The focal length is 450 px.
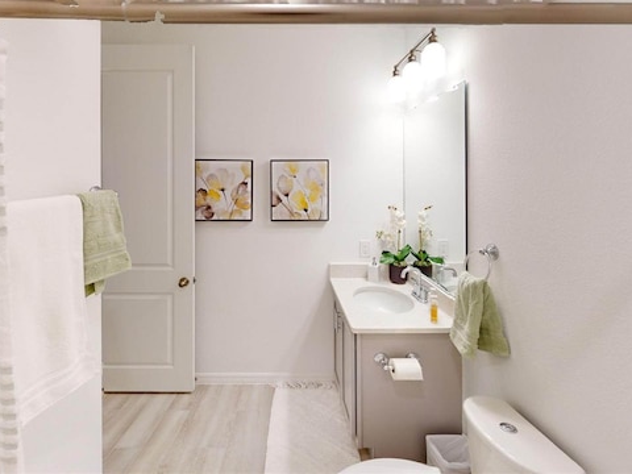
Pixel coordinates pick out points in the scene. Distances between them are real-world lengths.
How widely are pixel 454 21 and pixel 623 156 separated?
27.8 inches

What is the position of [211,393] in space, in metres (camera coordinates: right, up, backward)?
(-0.74, -1.11, -3.17)

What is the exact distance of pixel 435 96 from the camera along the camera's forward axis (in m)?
2.63

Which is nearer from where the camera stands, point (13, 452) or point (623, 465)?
point (13, 452)

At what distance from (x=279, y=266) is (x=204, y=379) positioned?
3.32ft

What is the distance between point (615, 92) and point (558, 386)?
33.9 inches

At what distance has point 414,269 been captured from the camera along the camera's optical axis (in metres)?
2.86

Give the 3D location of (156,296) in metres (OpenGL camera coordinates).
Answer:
(-1.13, -0.42, -3.12)

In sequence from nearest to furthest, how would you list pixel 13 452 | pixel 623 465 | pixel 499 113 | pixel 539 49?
pixel 13 452
pixel 623 465
pixel 539 49
pixel 499 113

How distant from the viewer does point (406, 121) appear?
3288 millimetres

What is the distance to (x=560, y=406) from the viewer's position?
4.69ft

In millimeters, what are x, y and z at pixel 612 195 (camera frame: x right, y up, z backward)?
(746, 105, -1187)

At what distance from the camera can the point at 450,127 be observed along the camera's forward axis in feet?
7.86

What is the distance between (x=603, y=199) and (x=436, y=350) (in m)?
1.13

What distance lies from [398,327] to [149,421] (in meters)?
1.69

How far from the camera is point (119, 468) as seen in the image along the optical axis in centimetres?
225

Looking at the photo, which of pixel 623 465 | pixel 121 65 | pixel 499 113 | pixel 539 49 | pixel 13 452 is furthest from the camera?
pixel 121 65

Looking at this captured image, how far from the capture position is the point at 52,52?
49.7 inches

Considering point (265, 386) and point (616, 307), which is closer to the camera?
point (616, 307)

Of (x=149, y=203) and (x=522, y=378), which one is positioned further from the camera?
(x=149, y=203)

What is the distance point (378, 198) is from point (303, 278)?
2.66 feet

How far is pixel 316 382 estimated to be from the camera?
11.0ft

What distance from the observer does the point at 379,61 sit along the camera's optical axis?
10.9ft
